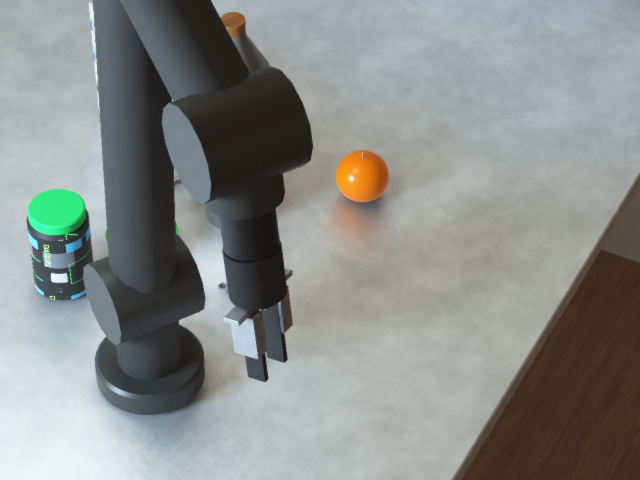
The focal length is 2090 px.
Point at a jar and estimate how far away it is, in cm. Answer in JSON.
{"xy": [59, 243], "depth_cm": 251.2}
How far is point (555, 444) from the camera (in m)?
3.245
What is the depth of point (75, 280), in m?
2.564
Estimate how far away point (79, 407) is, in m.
2.465
